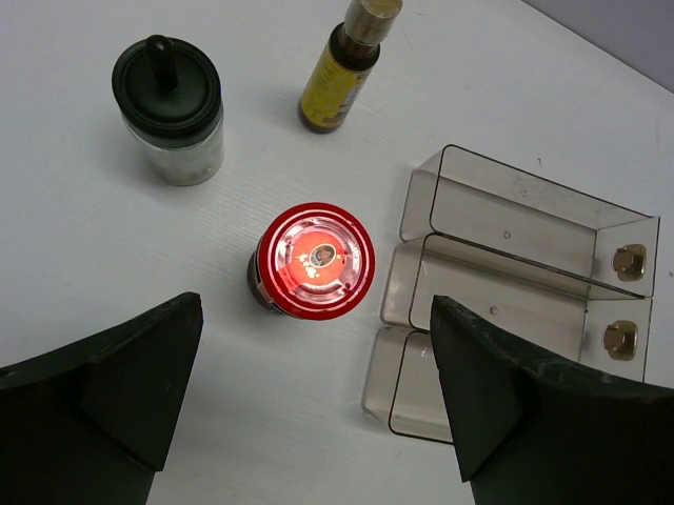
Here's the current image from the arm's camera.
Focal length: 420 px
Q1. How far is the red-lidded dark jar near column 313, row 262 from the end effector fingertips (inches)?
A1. 3.0 inches

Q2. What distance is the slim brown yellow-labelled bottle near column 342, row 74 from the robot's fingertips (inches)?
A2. 7.8 inches

